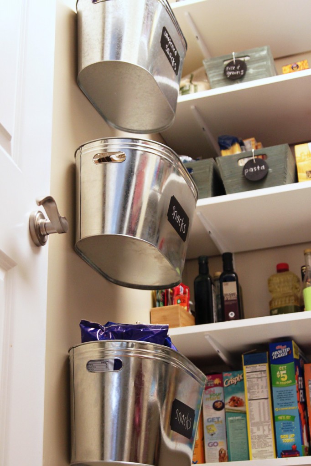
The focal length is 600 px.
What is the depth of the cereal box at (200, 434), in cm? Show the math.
Endpoints: (200, 411), (200, 463)
Physical span ≈ 14.8 cm
Span in pixels = 463 - 411 = 52 px
Distance from the camera = focal length * physical span / span in pixels = 600 * 14.8 / 52 = 170.8 cm
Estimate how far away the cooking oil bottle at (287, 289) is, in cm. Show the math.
Endpoints: (283, 262), (286, 313)
Physical span ≈ 16.0 cm
Span in pixels = sqrt((286 - 283)^2 + (313 - 262)^2) = 51 px
Distance from the camera = focal length * physical span / span in pixels = 600 * 16.0 / 51 = 188.2 cm
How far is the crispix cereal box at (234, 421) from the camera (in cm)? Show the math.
Endpoints: (232, 371), (238, 460)
Physical span ≈ 25.2 cm
Span in pixels = sqrt((238 - 232)^2 + (460 - 371)^2) = 89 px
Distance from the camera = focal length * physical span / span in pixels = 600 * 25.2 / 89 = 169.9 cm
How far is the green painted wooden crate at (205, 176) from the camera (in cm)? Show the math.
Endpoints: (198, 159), (211, 197)
Physical span ≈ 12.4 cm
Span in pixels = sqrt((211 - 198)^2 + (197 - 159)^2) = 40 px
Distance from the camera = focal length * physical span / span in pixels = 600 * 12.4 / 40 = 186.0 cm
